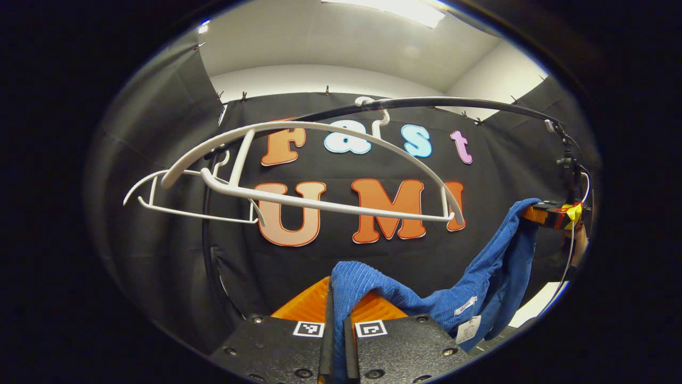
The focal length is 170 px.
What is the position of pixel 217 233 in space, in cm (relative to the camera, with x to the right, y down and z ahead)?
(-58.2, 21.5, 63.5)

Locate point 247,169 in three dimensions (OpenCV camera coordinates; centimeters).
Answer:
(-45.4, -13.0, 73.9)

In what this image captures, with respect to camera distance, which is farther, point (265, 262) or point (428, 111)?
point (428, 111)

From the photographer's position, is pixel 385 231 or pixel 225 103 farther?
pixel 225 103

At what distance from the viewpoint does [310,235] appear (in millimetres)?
657

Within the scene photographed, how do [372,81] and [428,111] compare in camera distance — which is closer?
[428,111]

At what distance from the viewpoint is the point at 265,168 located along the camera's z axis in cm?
74.1

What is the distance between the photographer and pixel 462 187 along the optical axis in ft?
2.514

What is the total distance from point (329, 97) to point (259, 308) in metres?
1.381

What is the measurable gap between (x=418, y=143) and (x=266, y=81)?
6.020ft

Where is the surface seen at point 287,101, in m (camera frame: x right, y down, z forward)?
(-0.320, -0.630, 0.858)

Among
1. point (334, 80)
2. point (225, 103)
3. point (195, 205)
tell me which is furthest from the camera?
point (334, 80)

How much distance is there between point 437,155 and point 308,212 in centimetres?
75.2

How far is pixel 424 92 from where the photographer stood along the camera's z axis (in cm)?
162.8

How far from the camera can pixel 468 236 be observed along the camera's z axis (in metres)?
0.694

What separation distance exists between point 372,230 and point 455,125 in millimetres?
988

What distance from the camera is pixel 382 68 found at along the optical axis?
1598 millimetres

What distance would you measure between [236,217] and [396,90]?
2.103 m

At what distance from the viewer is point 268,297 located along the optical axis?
1.974 feet

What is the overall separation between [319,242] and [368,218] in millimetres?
226

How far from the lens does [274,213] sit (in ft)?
2.204

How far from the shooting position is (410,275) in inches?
24.79

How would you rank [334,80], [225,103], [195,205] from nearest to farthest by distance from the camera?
[195,205]
[225,103]
[334,80]
